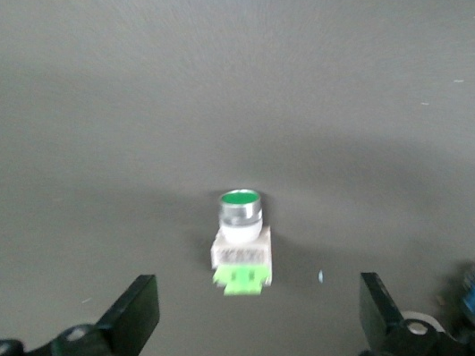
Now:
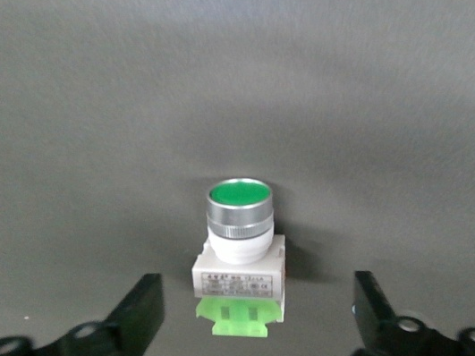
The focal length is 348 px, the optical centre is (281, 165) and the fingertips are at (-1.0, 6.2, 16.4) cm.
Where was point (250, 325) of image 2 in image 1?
[249, 284]
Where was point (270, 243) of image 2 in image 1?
[260, 230]
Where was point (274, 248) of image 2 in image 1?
[262, 234]
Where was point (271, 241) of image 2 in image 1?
[261, 229]
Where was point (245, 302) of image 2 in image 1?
[246, 268]
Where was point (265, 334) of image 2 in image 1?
[259, 291]
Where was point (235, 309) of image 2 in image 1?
[240, 273]
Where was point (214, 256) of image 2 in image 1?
[224, 240]
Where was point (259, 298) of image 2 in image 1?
[255, 265]
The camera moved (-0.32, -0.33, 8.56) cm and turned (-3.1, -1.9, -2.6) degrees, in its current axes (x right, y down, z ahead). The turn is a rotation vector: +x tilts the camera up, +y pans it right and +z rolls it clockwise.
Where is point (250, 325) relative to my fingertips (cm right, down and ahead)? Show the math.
Match in image 1: (249, 284)
Lens distortion: small
Corrected for the turn = (249, 284) rotated by (3.1, 1.9, 2.6) degrees = (256, 262)
Disparity in y = 262 - 325 = -63 px
Pixels from centre = 262 - 165 = 97 px
Depth = (focal length * move down - pixels from centre * move ahead) / disparity = (348 * (-0.33) - 97 * 8.56) / (-63) = (-114.84 - 830.32) / (-63) = -945.16 / (-63) = 15.0 cm
Right of the camera = (x - centre x) * depth / focal length = (250 - 281) * 15.0 / 348 = -1.3 cm
Down from the camera = (y - centre y) * depth / focal length = (325 - 165) * 15.0 / 348 = 6.9 cm
From the fingertips = (right, down, depth) - fingertips = (-1.3, 6.9, 15.0) - (-1.0, 6.2, 16.4) = (-0.3, 0.7, -1.4) cm
Between the fingers? yes
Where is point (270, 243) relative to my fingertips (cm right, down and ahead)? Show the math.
Match in image 1: (260, 230)
Lens distortion: small
Corrected for the turn = (260, 230) rotated by (3.1, 1.9, 2.6) degrees = (269, 210)
Disparity in y = 210 - 243 = -33 px
Pixels from centre = 210 - 165 = 45 px
Depth = (focal length * move down - pixels from centre * move ahead) / disparity = (348 * (-0.33) - 45 * 8.56) / (-33) = (-114.84 - 385.2) / (-33) = -500.04 / (-33) = 15.2 cm
Right of the camera = (x - centre x) * depth / focal length = (270 - 281) * 15.2 / 348 = -0.5 cm
Down from the camera = (y - centre y) * depth / focal length = (243 - 165) * 15.2 / 348 = 3.4 cm
From the fingertips = (right, down, depth) - fingertips = (-0.5, 3.4, 15.2) - (-1.0, 6.2, 16.4) = (0.5, -2.8, -1.2) cm
Between the fingers? no
